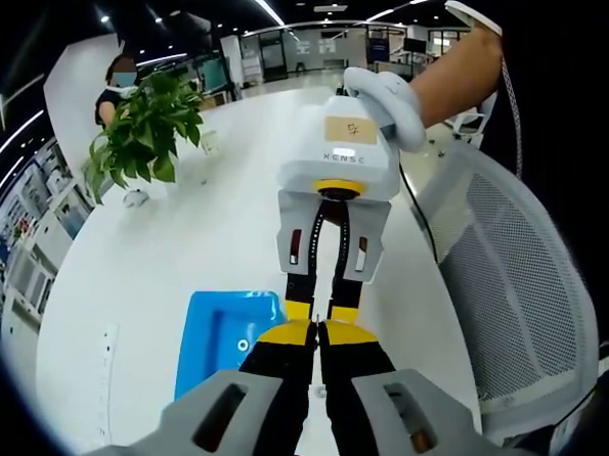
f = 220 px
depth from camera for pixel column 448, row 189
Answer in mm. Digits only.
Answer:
306
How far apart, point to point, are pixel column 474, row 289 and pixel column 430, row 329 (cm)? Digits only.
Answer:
11.3
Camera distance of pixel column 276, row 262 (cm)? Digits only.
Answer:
33.8
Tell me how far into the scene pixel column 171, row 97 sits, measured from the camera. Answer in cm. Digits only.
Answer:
38.0
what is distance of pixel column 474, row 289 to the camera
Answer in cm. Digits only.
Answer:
25.2
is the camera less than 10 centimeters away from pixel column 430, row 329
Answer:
No.
